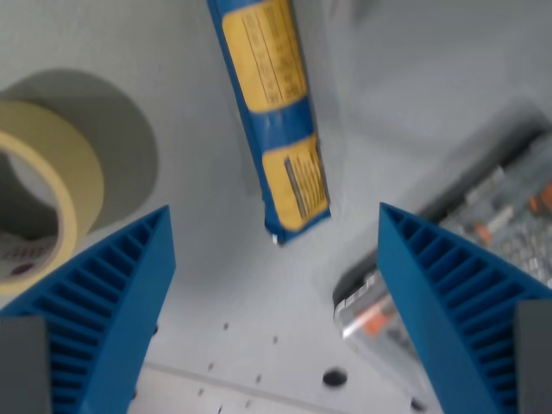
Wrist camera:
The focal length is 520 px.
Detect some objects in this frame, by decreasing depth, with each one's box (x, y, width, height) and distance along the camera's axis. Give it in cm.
clear plastic case: [335, 135, 217, 276]; 30.8 cm
masking tape roll: [0, 102, 104, 192]; 27.3 cm
blue and yellow tube: [207, 0, 123, 244]; 25.2 cm

